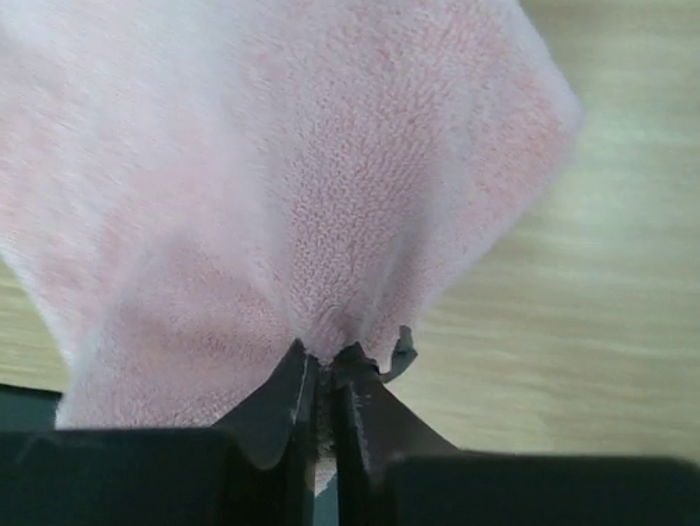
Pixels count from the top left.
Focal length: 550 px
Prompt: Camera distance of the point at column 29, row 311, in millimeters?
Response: 302 millimeters.

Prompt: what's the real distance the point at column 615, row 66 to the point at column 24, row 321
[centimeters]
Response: 32.3 centimeters.

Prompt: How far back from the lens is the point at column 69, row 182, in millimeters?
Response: 214 millimeters.

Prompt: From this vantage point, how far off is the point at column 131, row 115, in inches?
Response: 8.2 inches.

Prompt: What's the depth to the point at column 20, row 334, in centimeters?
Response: 30.9 centimeters.

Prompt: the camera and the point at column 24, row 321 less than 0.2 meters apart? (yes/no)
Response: No.

